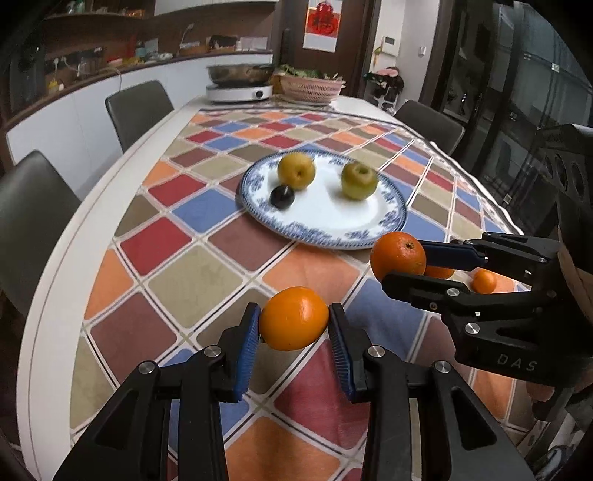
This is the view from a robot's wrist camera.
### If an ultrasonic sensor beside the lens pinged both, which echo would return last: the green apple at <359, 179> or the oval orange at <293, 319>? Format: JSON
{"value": "the green apple"}

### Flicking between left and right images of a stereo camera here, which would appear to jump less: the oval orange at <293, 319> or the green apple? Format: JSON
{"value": "the green apple"}

